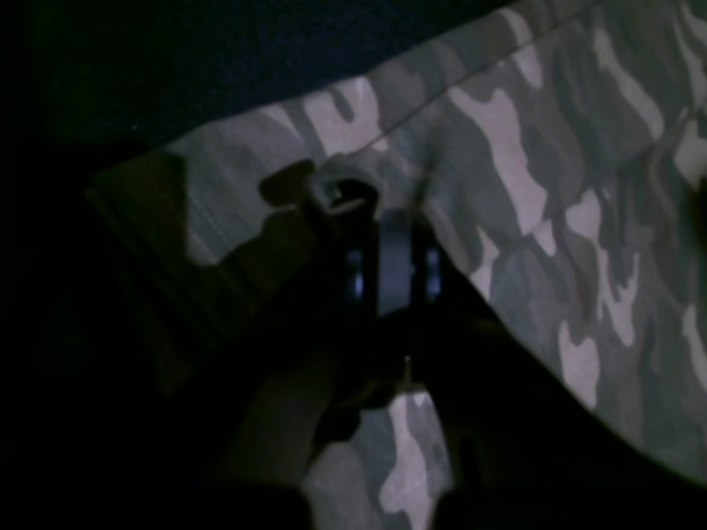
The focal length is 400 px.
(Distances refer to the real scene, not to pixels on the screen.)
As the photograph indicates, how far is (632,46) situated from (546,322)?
11.3 centimetres

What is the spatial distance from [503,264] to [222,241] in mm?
100

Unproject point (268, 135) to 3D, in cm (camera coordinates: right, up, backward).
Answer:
(-2.7, 4.1, -13.1)

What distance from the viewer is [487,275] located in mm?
146

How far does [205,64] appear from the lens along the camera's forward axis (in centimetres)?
13.4

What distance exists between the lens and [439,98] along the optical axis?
135mm

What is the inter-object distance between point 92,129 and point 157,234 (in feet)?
0.129

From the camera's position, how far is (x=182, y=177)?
0.127 meters

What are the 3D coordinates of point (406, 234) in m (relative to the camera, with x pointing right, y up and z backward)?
(0.012, 0.007, -0.091)

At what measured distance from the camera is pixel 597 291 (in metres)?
0.156

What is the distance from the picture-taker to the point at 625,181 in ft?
0.514

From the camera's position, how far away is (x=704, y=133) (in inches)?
6.35

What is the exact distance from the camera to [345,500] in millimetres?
142

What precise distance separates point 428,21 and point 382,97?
3.9cm
